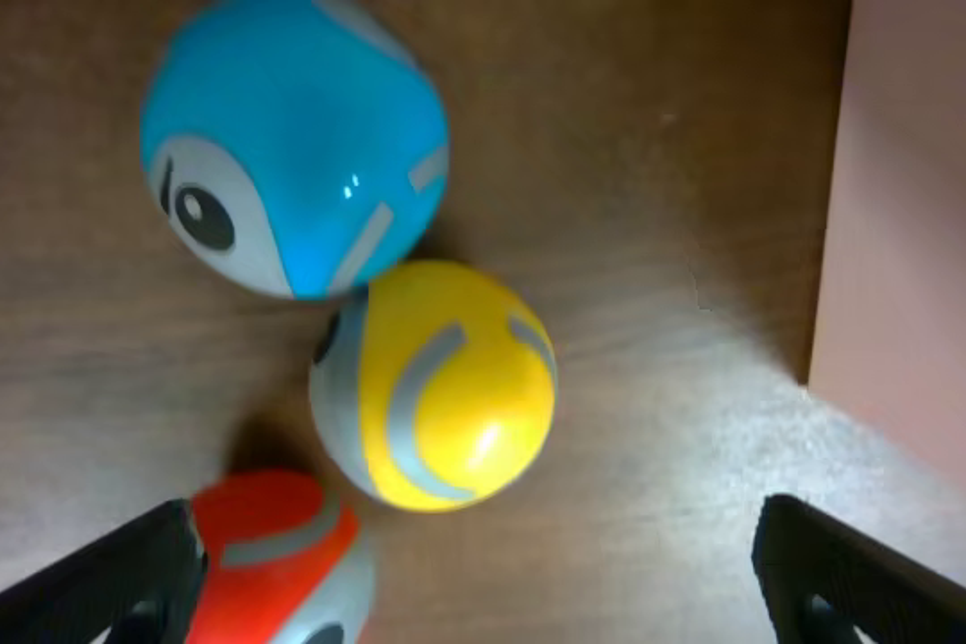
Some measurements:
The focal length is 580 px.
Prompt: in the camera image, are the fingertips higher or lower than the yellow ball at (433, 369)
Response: lower

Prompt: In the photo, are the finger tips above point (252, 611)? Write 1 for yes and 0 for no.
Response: 1

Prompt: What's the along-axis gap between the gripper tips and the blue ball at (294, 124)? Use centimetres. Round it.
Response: 4

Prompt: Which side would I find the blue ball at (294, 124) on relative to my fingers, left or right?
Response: left

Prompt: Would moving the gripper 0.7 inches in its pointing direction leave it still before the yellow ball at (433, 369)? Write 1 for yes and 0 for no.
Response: 1

